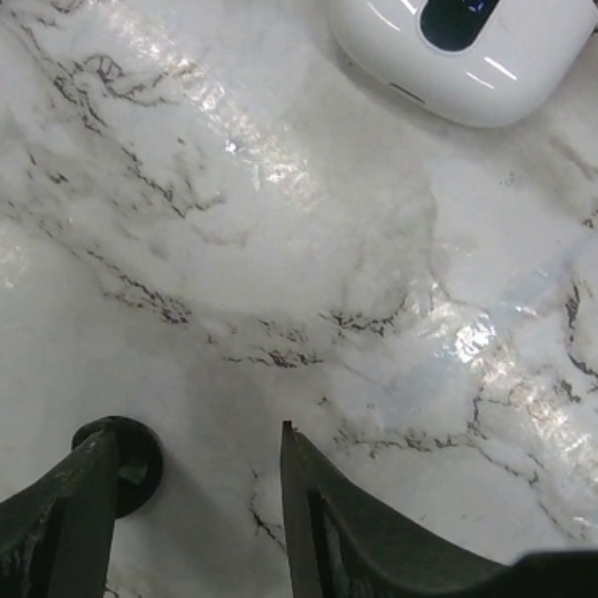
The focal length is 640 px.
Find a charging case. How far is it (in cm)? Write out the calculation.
Pixel: (479, 49)
Endpoints: (345, 51), (579, 51)
Size in the image = 579 - 345 = 234 px
True size ≈ 4.8 cm
Distance from the camera = focal length × true size / size in the image = 640 × 4.8 / 234 = 13.1 cm
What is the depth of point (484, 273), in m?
0.155
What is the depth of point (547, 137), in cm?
14.9
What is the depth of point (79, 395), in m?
0.170
